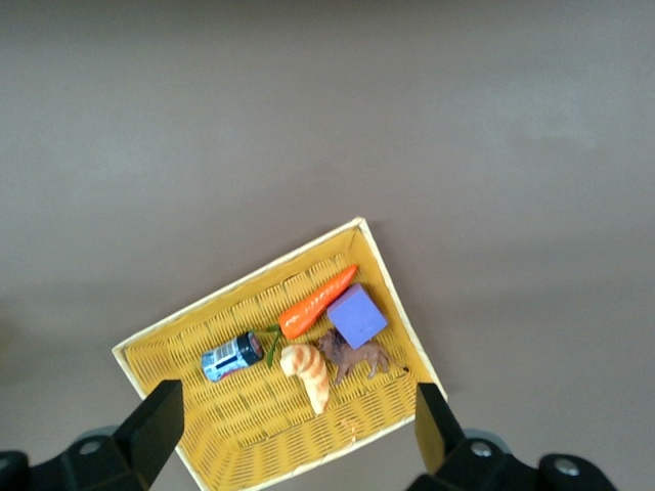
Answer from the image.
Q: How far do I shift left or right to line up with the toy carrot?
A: Probably 2.9 centimetres left.
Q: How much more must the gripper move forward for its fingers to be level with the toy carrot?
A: 38.9 centimetres along the approach axis.
